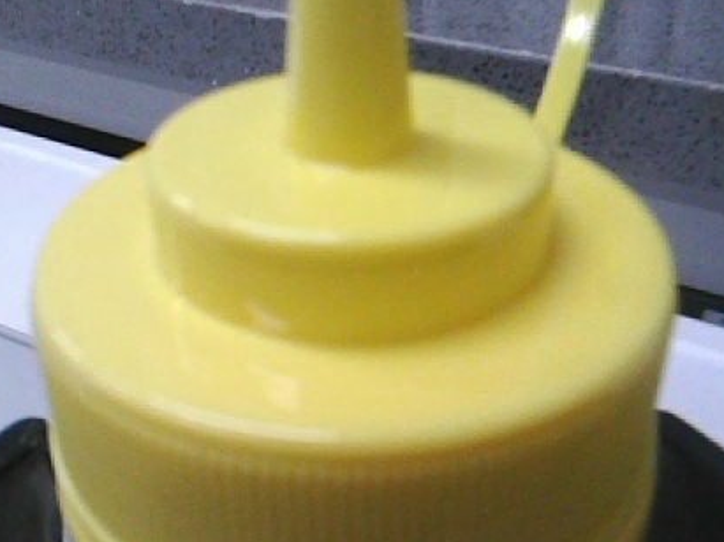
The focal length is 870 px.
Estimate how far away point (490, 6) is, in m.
0.365
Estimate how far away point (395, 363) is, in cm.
6.5
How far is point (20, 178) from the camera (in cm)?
44.5
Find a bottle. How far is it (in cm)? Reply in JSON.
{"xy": [353, 321], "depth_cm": 6.6}
